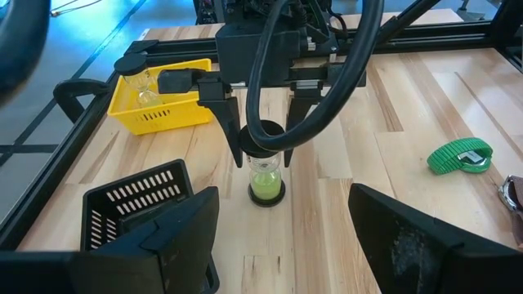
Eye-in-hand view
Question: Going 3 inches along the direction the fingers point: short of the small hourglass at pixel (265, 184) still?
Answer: Yes

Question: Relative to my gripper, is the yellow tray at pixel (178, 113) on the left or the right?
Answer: Left

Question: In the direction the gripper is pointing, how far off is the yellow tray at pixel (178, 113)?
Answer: 11.6 inches

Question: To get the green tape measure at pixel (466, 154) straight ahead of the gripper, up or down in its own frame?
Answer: Down

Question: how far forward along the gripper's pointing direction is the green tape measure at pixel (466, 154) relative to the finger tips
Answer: 8.4 inches

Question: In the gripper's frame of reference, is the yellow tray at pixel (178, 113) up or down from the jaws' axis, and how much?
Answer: Down: 1.2 inches

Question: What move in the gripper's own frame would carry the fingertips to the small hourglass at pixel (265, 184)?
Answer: Left: 0.3 inches, down: 3.2 inches and forward: 6.5 inches

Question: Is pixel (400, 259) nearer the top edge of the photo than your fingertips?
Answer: No

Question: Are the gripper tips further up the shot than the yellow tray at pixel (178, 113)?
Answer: No

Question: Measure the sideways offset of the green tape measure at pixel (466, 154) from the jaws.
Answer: Right: 9.7 inches

